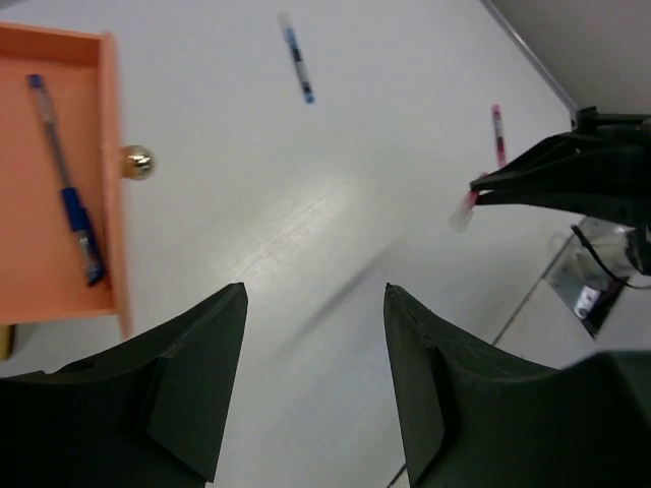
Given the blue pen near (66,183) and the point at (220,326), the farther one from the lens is the blue pen near (66,183).
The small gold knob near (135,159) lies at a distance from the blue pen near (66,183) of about 52 mm.
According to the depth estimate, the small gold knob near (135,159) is 251 mm from the camera.
